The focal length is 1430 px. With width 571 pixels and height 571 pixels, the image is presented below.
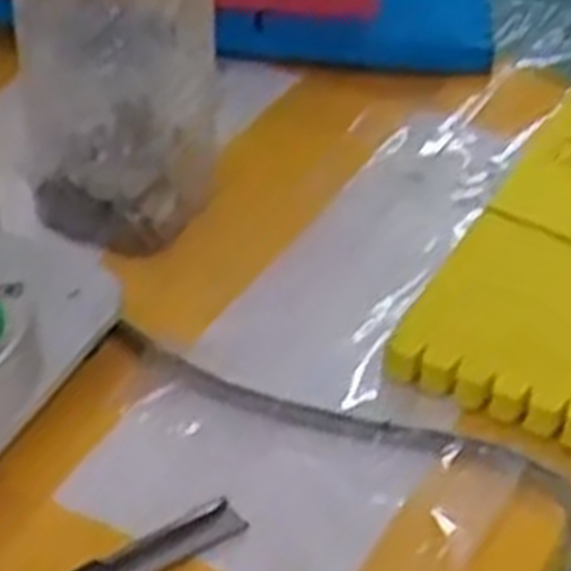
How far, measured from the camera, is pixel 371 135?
1.776 feet

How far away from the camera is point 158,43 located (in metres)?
0.451

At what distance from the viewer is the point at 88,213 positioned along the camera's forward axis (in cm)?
47.9

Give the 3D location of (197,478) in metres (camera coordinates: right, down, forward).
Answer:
(-0.025, 0.055, 0.402)

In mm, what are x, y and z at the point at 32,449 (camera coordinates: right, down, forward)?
(-74, 48, 415)

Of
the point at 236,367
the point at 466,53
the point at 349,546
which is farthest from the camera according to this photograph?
the point at 466,53

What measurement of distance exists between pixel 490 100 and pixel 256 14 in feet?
0.323

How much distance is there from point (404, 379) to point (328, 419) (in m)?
0.029

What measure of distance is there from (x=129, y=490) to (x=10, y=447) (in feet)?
0.123

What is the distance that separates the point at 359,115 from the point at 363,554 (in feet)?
0.701

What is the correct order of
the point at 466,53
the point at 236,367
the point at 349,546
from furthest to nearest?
1. the point at 466,53
2. the point at 236,367
3. the point at 349,546

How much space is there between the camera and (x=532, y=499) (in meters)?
0.402

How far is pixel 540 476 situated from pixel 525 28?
0.265 metres

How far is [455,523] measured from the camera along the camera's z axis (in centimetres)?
39.1

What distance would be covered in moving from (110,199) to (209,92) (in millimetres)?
50

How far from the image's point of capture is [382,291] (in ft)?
1.564

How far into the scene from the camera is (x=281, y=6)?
1.856 ft

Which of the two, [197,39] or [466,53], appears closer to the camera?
[197,39]

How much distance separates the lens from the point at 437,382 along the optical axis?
0.429m

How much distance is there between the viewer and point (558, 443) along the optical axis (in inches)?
16.51

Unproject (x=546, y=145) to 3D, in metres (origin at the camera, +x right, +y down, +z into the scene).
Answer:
(0.094, -0.050, 0.517)

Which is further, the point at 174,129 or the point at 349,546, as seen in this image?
the point at 174,129
